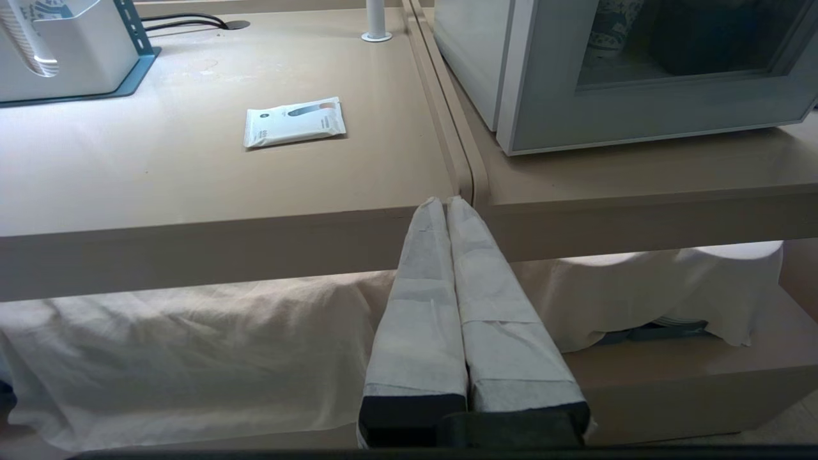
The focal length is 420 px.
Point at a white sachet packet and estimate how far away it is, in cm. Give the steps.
Location: (310, 120)
Edges: (245, 129), (342, 115)
Size in the image = √((342 − 245)² + (129 − 115)²) = 98 px
Actual size ≈ 12.4 cm
Depth = focal length × actual size ÷ size in the image = 420 × 12.4 ÷ 98 = 53.1 cm
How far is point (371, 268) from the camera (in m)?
0.48
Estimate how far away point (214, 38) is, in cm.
78.6
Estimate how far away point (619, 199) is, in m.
0.44
